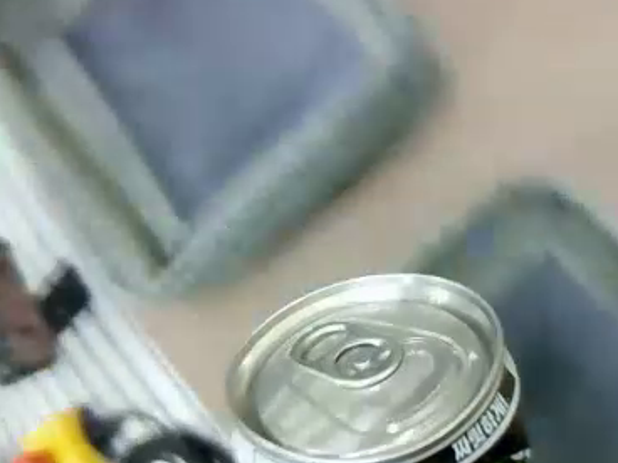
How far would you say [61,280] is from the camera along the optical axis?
61.7 cm

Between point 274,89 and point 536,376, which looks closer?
point 536,376

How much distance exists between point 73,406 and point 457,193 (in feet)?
1.57

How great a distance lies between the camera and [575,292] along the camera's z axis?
0.32 m

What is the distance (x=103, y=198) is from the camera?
385 millimetres

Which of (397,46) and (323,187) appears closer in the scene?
(397,46)

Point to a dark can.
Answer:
(370, 391)

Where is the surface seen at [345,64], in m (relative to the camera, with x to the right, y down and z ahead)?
(0.020, -0.103, 0.368)

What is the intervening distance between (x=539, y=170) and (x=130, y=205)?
0.26 m

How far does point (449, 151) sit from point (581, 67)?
9.5cm

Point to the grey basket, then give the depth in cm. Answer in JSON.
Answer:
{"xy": [612, 358], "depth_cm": 30.8}

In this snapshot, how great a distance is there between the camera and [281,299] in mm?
383

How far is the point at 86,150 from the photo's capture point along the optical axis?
420mm

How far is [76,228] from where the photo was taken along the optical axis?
0.35 meters

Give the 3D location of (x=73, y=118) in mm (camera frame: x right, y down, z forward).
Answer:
(-177, -87, 433)

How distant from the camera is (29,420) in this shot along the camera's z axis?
0.64m

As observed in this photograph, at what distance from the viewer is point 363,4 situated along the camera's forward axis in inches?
13.55

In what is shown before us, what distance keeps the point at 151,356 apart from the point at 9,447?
26.0 cm

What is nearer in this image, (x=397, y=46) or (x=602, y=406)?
(x=397, y=46)
